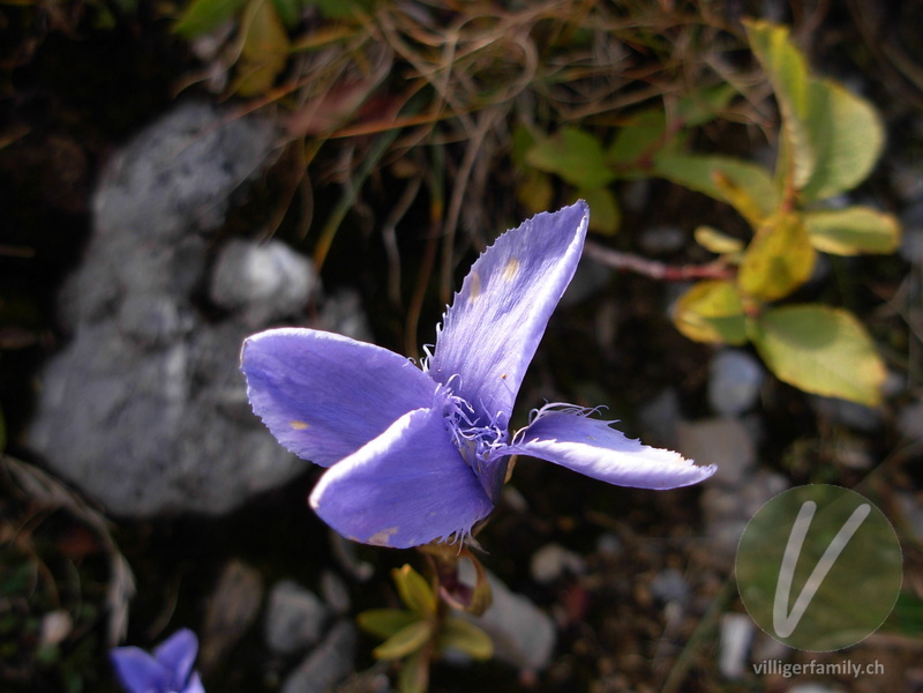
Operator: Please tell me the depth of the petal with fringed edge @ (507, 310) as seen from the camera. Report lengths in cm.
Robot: ~8.5 centimeters.
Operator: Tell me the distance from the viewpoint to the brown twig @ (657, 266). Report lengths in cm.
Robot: ~14.3 centimeters.
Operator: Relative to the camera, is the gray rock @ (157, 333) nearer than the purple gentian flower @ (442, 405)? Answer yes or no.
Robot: No.
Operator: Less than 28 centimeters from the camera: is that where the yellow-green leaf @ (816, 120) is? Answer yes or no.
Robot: Yes.
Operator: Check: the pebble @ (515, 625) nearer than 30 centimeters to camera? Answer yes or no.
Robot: Yes.
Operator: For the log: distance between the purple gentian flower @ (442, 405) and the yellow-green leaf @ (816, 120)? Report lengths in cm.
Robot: ~7.6 centimeters.
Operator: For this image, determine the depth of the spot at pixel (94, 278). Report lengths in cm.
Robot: ~13.2 centimeters.
